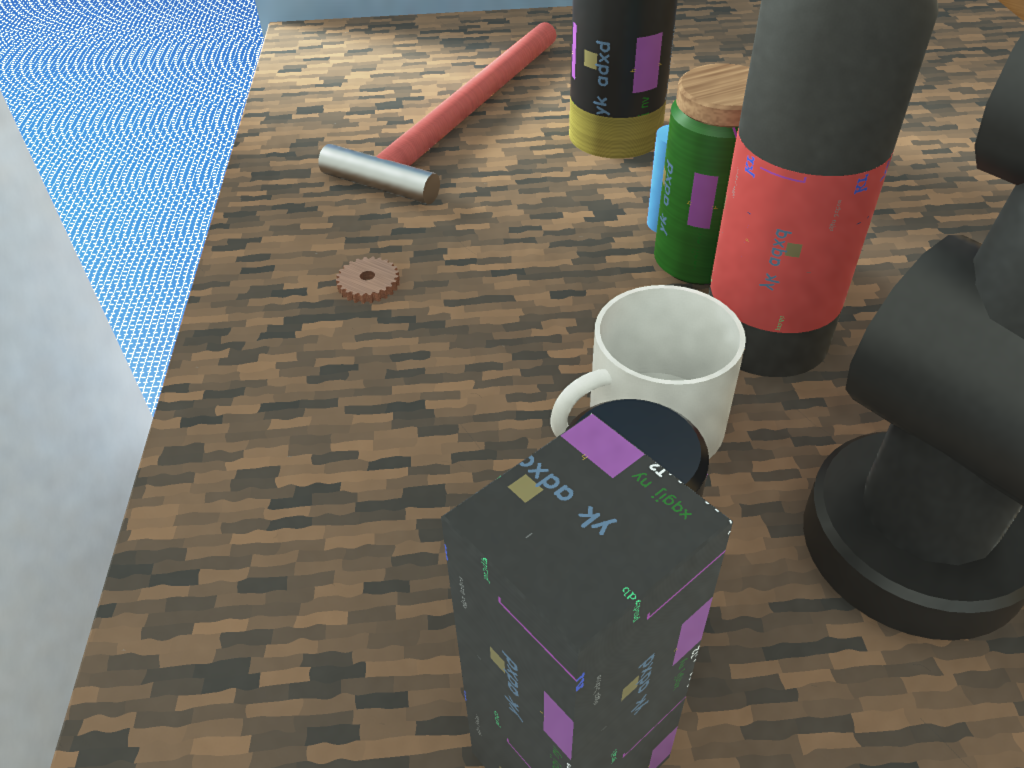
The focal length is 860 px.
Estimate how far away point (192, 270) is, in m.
1.89
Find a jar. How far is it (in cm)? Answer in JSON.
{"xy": [698, 169], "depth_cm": 58.2}
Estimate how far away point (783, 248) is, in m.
0.51
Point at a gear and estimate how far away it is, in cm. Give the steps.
Pixel: (365, 288)
Opposite edges: (337, 284), (398, 275)
Size in the image = sqrt((398 - 337)**2 + (284 - 275)**2) = 62 px
Actual size ~ 4.6 cm
Depth = focal length * actual size / size in the image = 860 * 4.6 / 62 = 63.8 cm
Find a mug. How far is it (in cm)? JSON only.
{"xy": [664, 350], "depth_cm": 56.6}
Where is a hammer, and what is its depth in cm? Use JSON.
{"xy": [432, 128], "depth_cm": 78.8}
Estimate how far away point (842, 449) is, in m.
0.49
